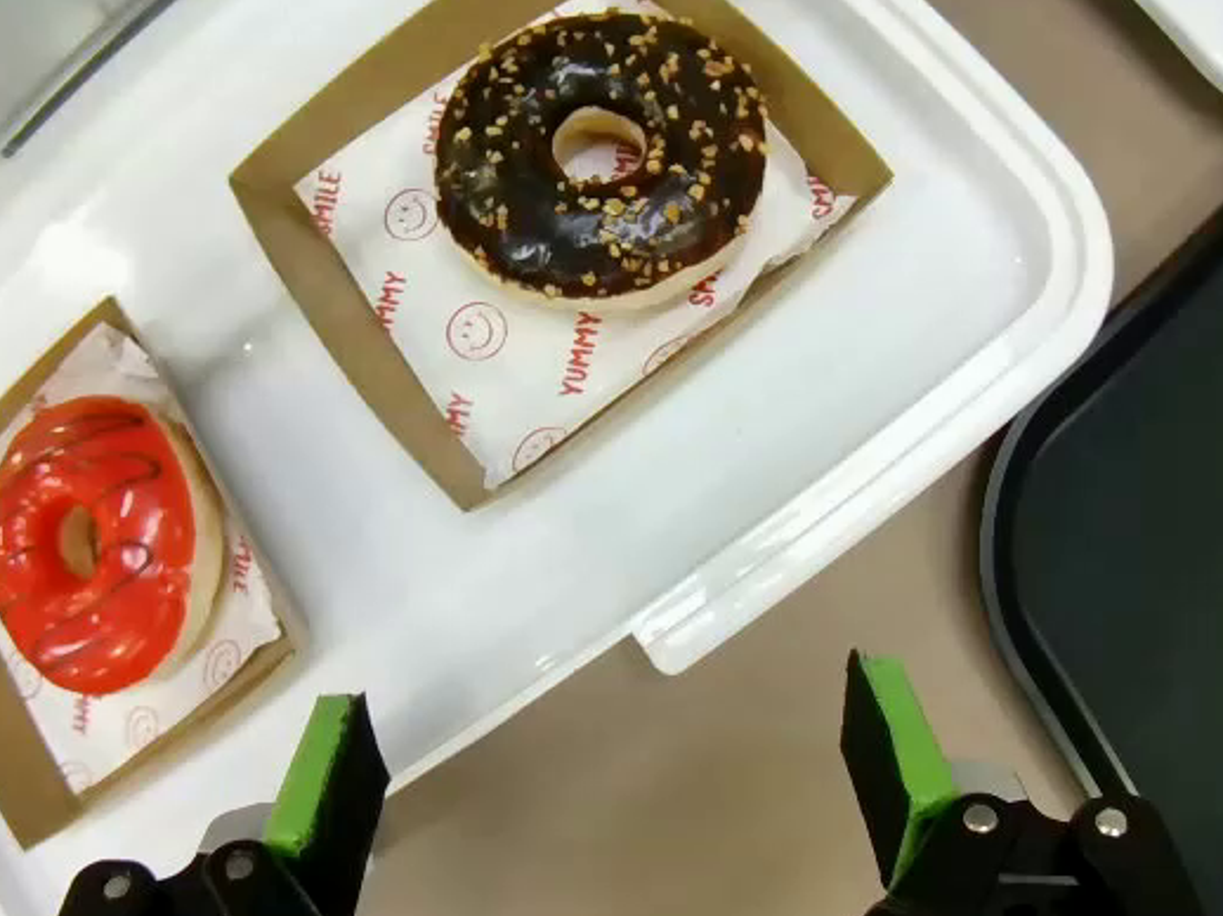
The direction the red-iced donut at (102, 518) must move sideways to be horizontally centred in the image is right.
To place the chocolate donut at (638, 79) at the red-iced donut at (102, 518), the robot would have to move it horizontally to the left in the image.
Carrying the white tray at (742, 470) to the red-iced donut at (102, 518) means a horizontal move to the left in the frame.
